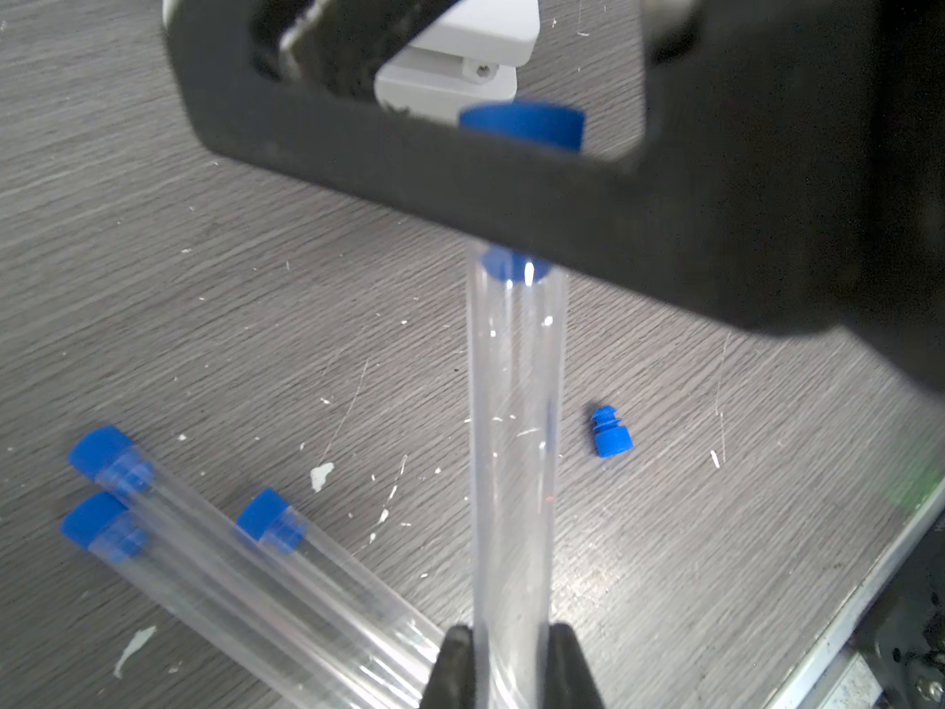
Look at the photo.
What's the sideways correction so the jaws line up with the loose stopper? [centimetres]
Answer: right: 5.2 centimeters
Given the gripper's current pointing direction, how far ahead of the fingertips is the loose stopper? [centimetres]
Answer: 11.4 centimeters
